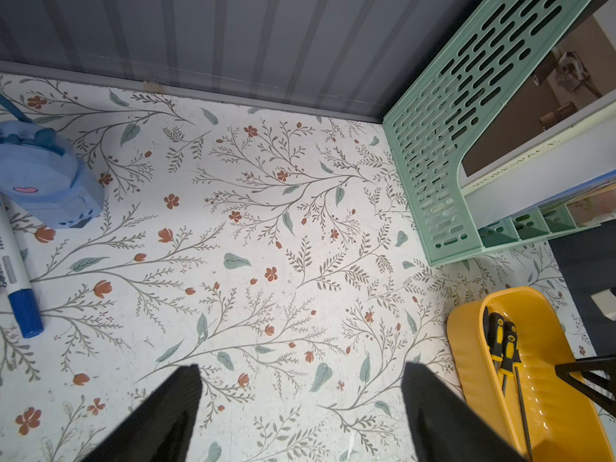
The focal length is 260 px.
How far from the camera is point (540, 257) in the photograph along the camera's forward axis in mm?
520

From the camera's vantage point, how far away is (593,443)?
0.369 meters

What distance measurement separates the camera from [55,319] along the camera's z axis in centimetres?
22.3

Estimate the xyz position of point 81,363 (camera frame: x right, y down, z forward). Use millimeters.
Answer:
(-202, 110, 221)

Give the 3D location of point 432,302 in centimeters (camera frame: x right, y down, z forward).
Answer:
(18.1, 9.8, 38.9)

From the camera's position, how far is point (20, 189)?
0.602 ft

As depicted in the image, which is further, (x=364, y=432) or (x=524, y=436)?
(x=524, y=436)

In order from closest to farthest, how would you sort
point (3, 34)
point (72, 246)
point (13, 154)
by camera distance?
1. point (13, 154)
2. point (72, 246)
3. point (3, 34)

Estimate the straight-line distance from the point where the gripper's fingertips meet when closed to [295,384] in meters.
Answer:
0.216

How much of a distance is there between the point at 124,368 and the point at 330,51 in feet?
1.385

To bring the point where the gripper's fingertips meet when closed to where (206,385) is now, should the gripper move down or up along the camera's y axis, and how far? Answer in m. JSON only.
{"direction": "down", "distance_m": 0.092}

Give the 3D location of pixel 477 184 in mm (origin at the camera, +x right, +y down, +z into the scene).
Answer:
(224, -57, 354)

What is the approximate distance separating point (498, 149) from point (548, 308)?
0.817ft

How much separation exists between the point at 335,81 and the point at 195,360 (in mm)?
403

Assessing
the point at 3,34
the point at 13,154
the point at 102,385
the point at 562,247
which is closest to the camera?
the point at 13,154

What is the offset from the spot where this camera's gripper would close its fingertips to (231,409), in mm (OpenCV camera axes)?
(-73, 115, 158)

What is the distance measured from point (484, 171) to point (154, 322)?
1.332 feet

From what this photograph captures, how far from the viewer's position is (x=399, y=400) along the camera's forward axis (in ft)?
1.058

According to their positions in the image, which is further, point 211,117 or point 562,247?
point 562,247

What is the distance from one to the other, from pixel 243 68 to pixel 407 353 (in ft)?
1.400

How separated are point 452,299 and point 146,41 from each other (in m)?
0.528

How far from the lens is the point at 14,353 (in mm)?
206

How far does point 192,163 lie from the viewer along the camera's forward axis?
1.034ft

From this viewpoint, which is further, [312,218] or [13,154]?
[312,218]

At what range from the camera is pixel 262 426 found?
259 millimetres

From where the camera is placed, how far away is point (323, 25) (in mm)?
324

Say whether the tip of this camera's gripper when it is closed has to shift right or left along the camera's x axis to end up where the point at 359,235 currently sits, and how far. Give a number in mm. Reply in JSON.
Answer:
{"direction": "right", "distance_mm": 76}
